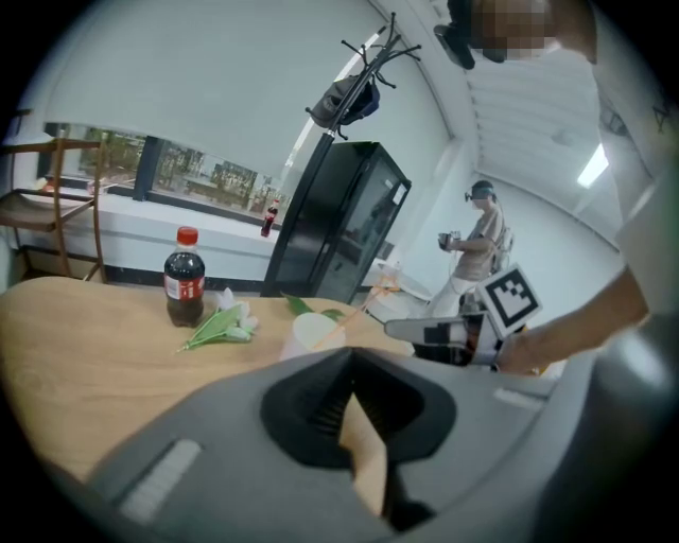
> Report the point-to-point distance between the point at (234,287) and the cup at (312,331).
90 cm
> Could you estimate how far the point at (234,287) is from the camera?
87 cm
> I want to know how far the cup at (312,331) is from the camera.
22 cm
> The point at (279,244) to the point at (407,269), how far?
206 cm
> Say whether the point at (291,212) sits closer to the lens than the point at (407,269) does.
yes
